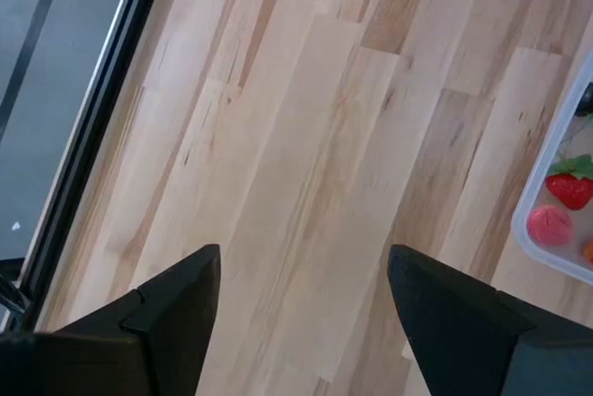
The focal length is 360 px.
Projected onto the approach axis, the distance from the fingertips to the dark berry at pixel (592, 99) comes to 17.8 centimetres.
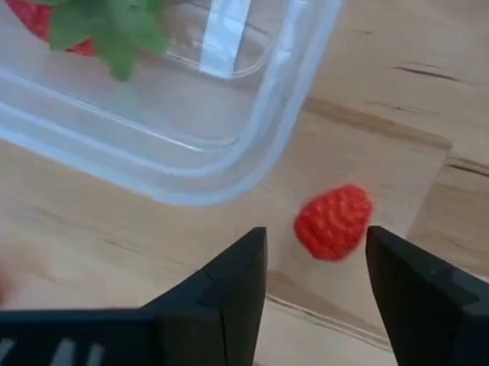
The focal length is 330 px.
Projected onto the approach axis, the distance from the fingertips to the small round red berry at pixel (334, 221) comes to 1.4 centimetres.
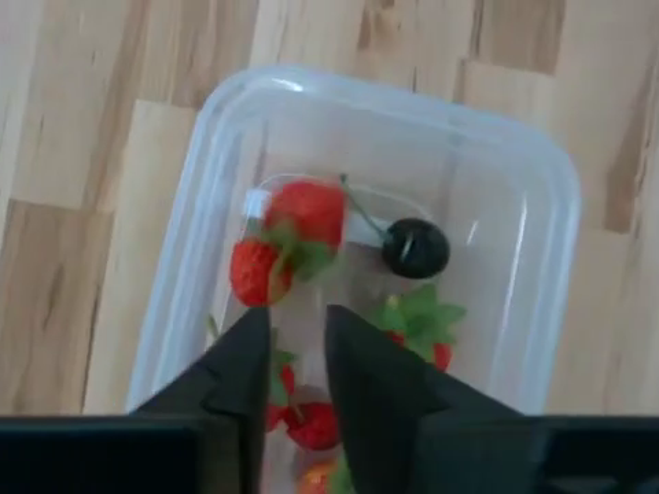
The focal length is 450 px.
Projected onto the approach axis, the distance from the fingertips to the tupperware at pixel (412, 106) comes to 4.9 centimetres.
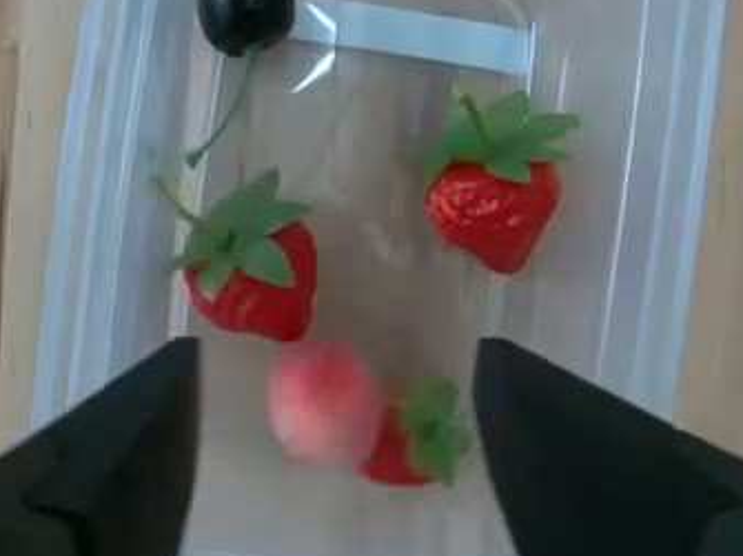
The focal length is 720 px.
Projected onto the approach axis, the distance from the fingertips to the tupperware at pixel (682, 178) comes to 4.3 centimetres.
